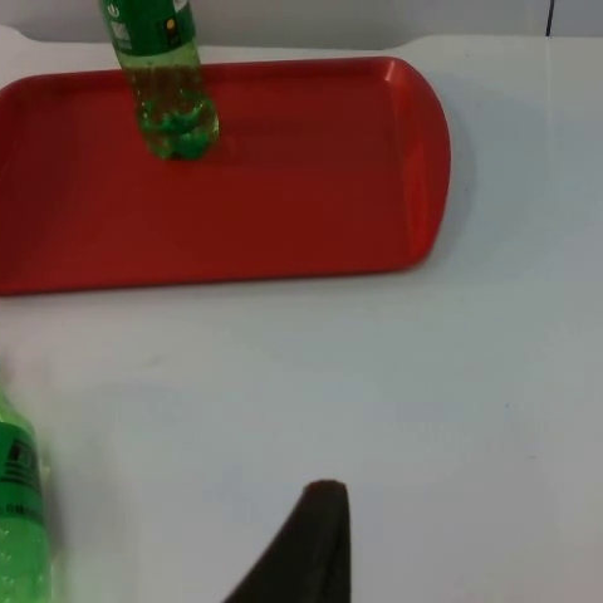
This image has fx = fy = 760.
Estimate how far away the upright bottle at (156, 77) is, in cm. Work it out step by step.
Real size: about 5.2 cm
Endpoints: (130, 84), (200, 66)
Size in pixels = sqrt((200 - 130)^2 + (84 - 66)^2) = 72 px
Distance from the camera = focal length * real size / size in pixels = 760 * 5.2 / 72 = 54.9 cm
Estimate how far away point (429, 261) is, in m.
0.54
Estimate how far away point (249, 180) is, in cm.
59.9
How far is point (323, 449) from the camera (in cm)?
44.6
